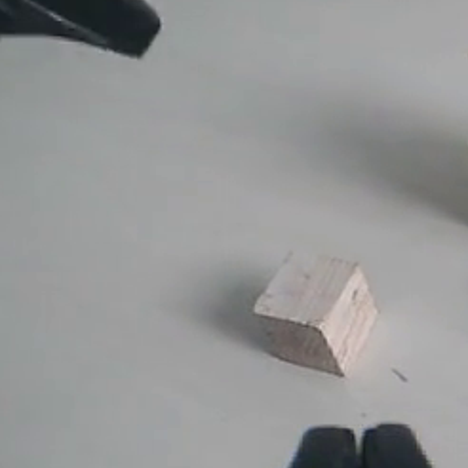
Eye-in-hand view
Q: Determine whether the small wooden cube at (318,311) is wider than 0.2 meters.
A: no
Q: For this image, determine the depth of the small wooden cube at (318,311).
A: 0.536 meters
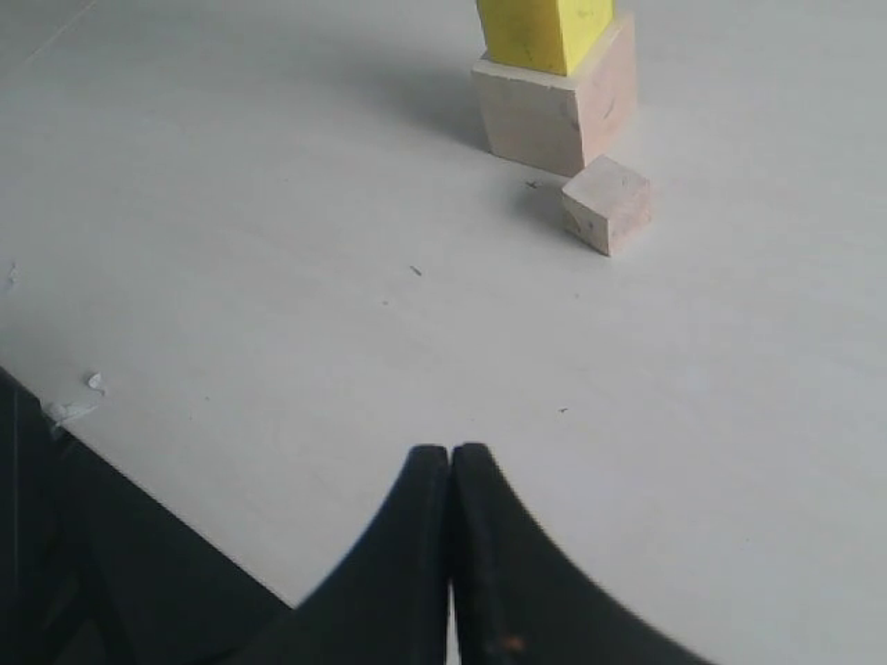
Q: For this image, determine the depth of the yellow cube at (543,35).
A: 0.416 meters
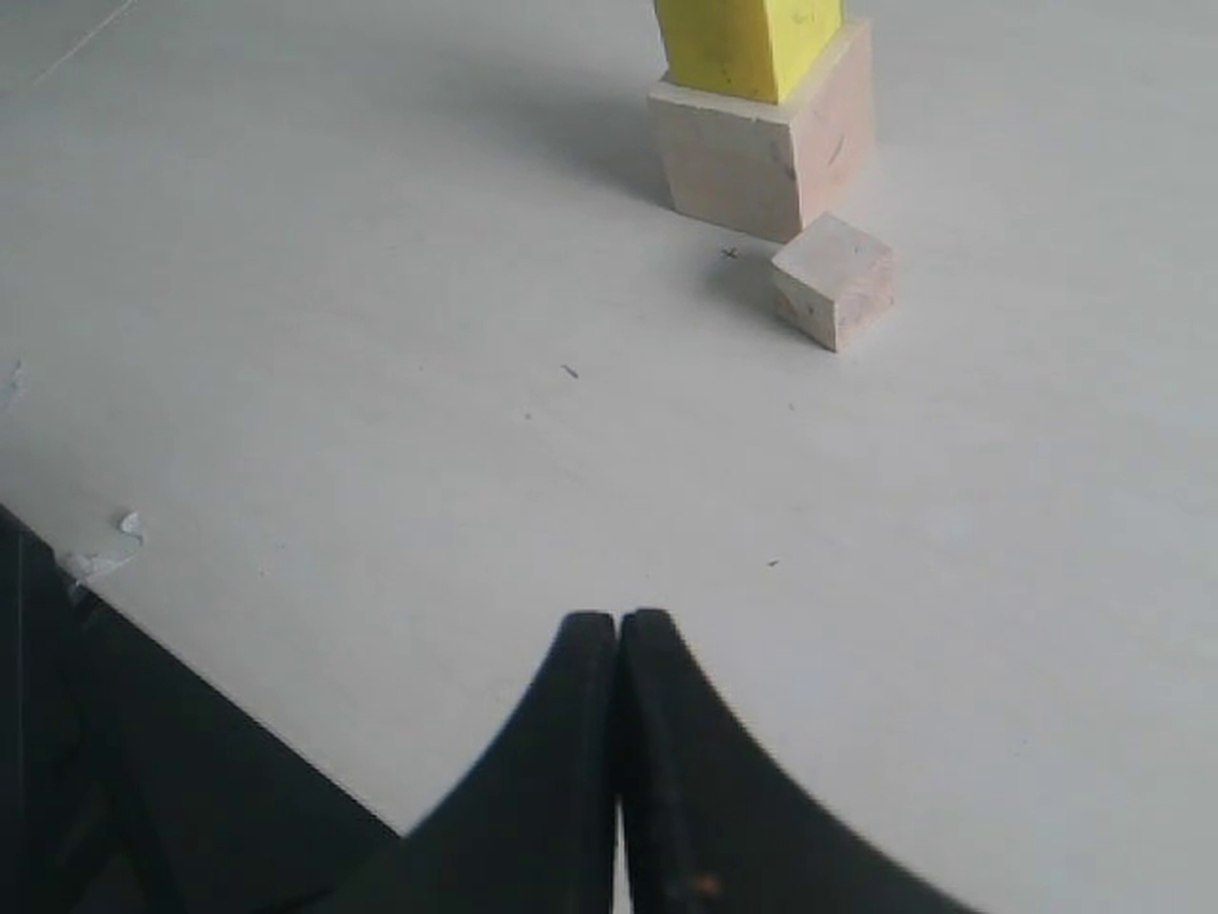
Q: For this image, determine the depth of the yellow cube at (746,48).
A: 0.417 meters
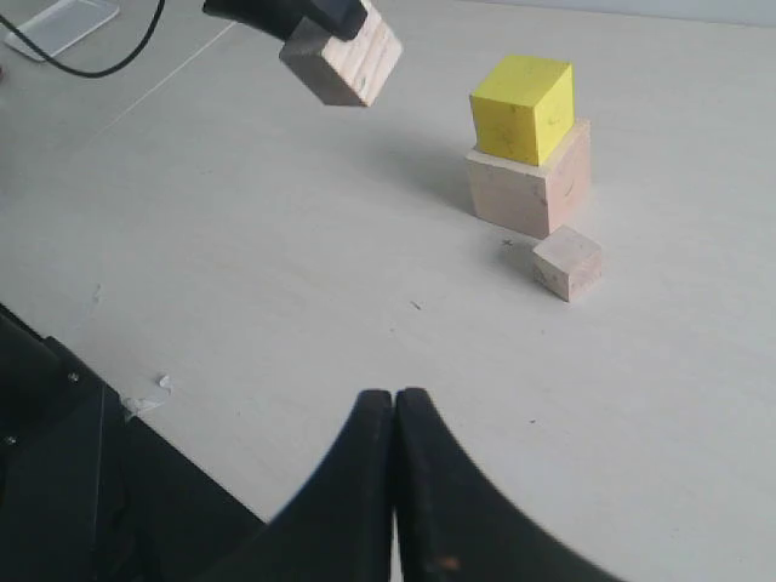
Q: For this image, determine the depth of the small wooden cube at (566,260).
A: 0.483 meters
